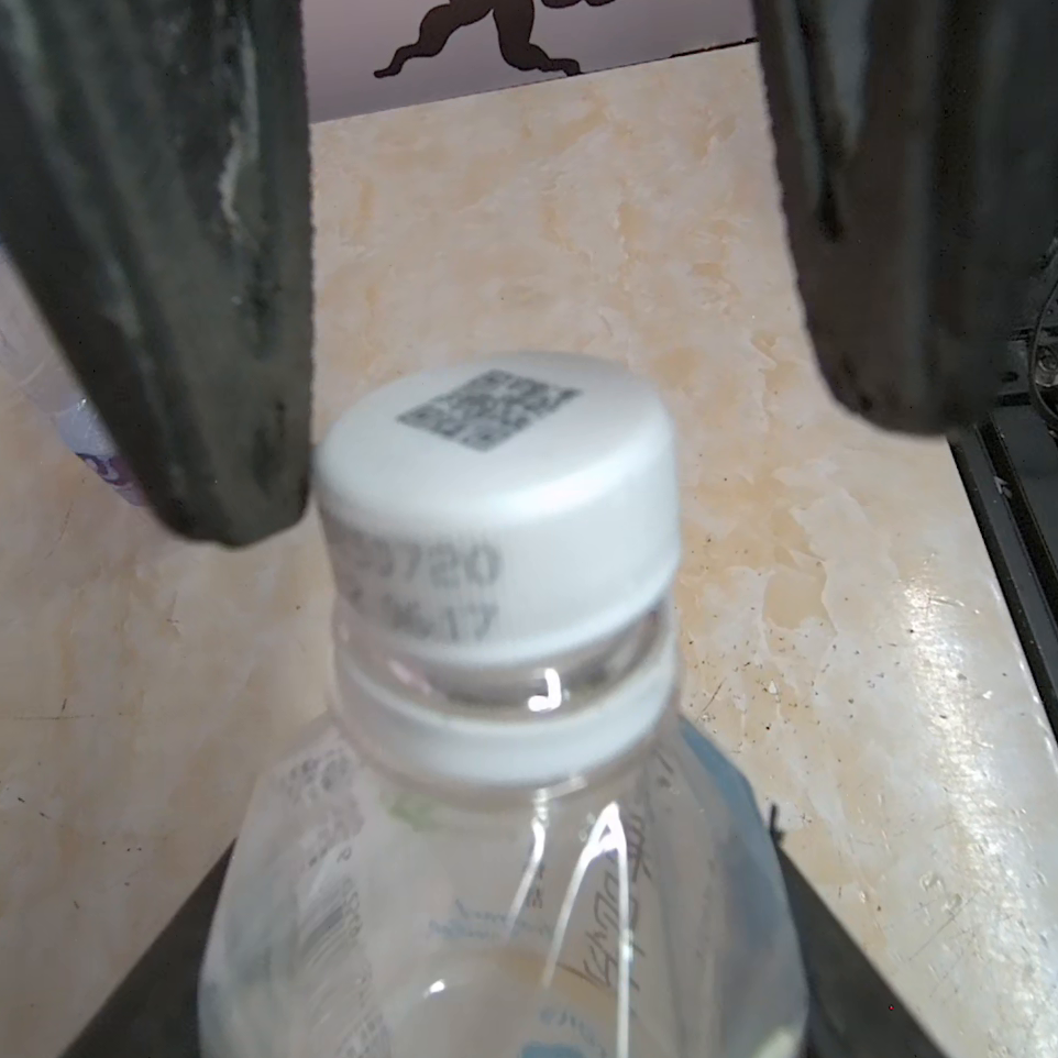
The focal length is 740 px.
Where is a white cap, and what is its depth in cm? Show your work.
Pixel: (494, 474)
Edge pixels: (323, 525), (677, 498)
Apparent size = sqrt((677 - 323)^2 + (525 - 498)^2) = 355 px
Real size: about 3.0 cm
Distance from the camera = focal length * real size / apparent size = 740 * 3.0 / 355 = 6.3 cm
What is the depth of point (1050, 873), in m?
0.26
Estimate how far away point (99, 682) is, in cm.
37.9
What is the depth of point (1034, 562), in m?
0.33
